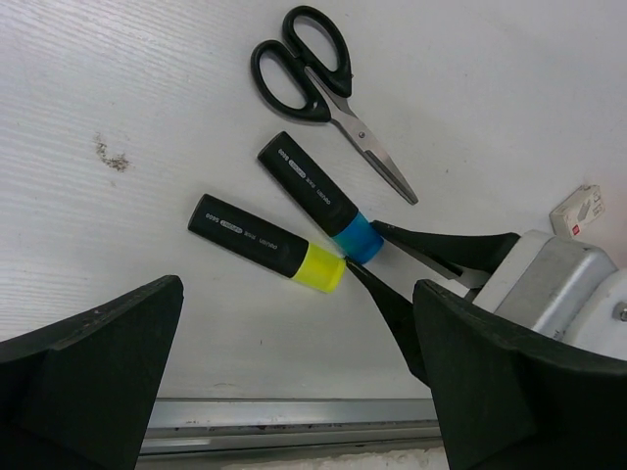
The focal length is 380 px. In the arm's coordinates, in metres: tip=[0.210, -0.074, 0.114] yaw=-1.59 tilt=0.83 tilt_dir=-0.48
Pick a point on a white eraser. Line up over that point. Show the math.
White eraser: pixel (584, 206)
Where the gripper would land: (234, 247)
Gap right in the image: about 0.334 m
Gap up in the image: about 0.018 m
Image right, in the arm's axes = (cos(yaw), sin(yaw)) = (cos(-1.59), sin(-1.59)) = (-0.019, -1.000)
Image up, in the arm's axes = (-sin(yaw), cos(yaw)) = (1.000, -0.019)
Move = gap right * image right + gap up * image up = 0.334 * (-0.019, -1.000) + 0.018 * (1.000, -0.019) = (0.012, -0.334) m
Target = tip + move = (0.210, -0.074) + (0.012, -0.334) = (0.222, -0.408) m
Length of the move = sqrt(0.012^2 + (-0.334)^2) = 0.334 m
Lined up before moving (within 0.02 m)? 0.334 >= 0.02, so no
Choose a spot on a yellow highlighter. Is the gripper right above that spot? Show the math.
Yellow highlighter: pixel (220, 222)
Where the gripper would land: (234, 247)
Gap right in the image: about -0.007 m
Gap up in the image: about 0.015 m
Image right, in the arm's axes = (cos(yaw), sin(yaw)) = (cos(-1.59), sin(-1.59)) = (-0.019, -1.000)
Image up, in the arm's axes = (-sin(yaw), cos(yaw)) = (1.000, -0.019)
Move = gap right * image right + gap up * image up = -0.007 * (-0.019, -1.000) + 0.015 * (1.000, -0.019) = (0.015, 0.007) m
Target = tip + move = (0.210, -0.074) + (0.015, 0.007) = (0.225, -0.067) m
Length of the move = sqrt(0.015^2 + 0.007^2) = 0.017 m
Lined up (within 0.02 m)? 0.017 < 0.02, so yes
